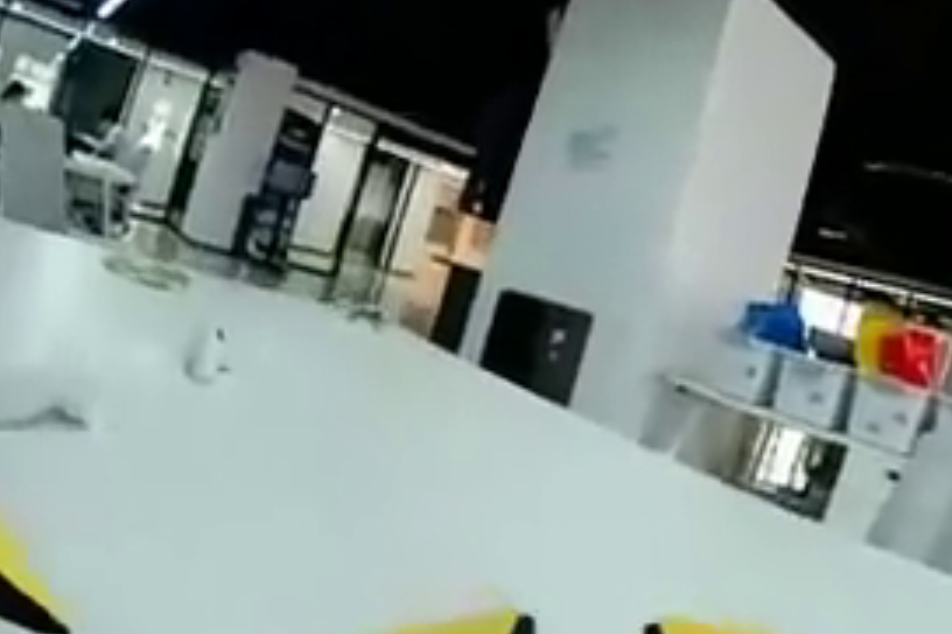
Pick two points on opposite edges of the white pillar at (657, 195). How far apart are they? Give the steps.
Physical size ≈ 143.2 cm
Opposite edges: (523, 154), (794, 237)
Apparent size = √((794 − 523)² + (237 − 154)²) = 283 px
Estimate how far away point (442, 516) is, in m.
0.674
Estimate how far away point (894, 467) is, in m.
2.188
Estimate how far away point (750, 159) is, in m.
3.373
